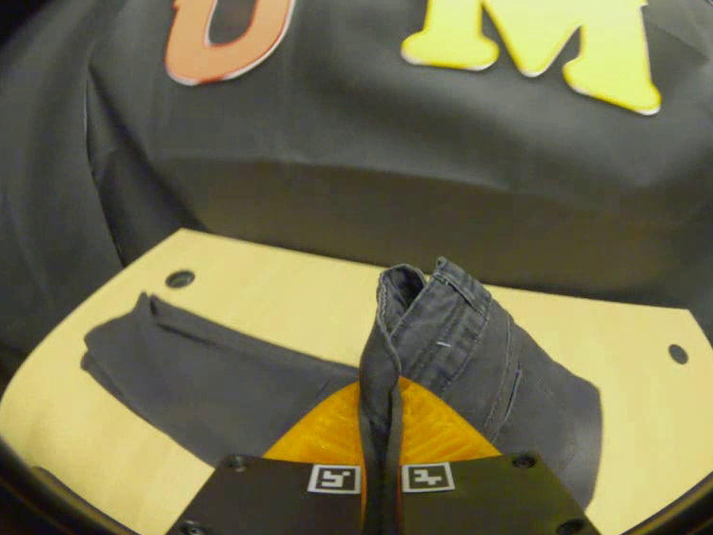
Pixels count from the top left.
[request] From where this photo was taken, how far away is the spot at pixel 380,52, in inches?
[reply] 11.9 in
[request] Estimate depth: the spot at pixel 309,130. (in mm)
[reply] 390 mm
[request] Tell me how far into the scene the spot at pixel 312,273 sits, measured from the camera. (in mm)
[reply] 484 mm
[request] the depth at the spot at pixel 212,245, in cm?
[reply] 55.0 cm
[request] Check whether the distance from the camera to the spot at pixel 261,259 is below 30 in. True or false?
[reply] True
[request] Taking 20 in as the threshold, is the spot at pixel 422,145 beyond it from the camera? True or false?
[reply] False
